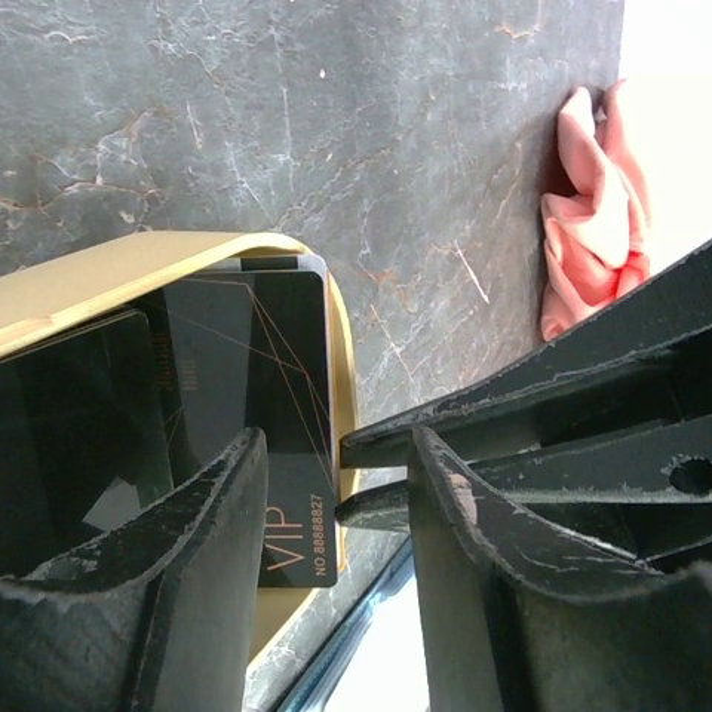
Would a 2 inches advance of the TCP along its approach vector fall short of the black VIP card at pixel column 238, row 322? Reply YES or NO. NO
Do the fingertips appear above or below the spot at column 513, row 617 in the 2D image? above
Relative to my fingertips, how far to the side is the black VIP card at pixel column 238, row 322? 0.8 inches left
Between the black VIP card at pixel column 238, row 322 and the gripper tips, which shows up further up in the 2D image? the black VIP card at pixel column 238, row 322
